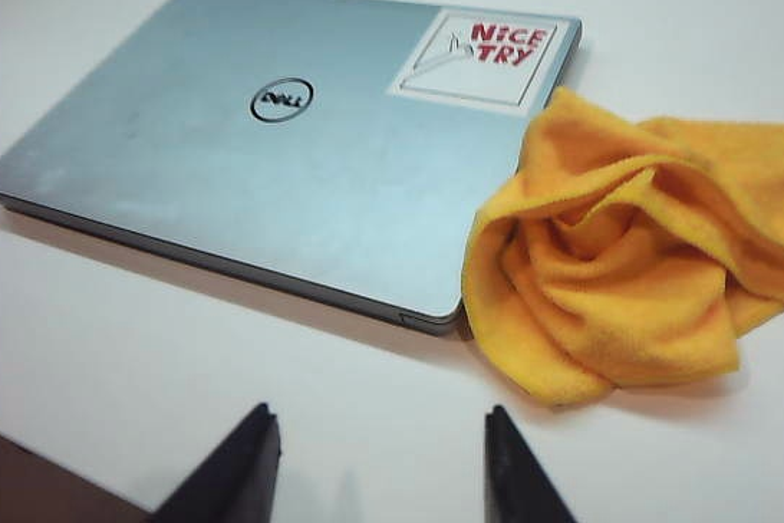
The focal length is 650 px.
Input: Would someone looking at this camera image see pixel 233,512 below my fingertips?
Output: yes
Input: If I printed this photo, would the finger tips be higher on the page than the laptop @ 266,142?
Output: no
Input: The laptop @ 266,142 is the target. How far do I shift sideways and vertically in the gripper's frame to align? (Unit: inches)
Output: 4.0 in left; 4.0 in down
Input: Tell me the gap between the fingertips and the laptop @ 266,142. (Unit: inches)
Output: around 12.2 in
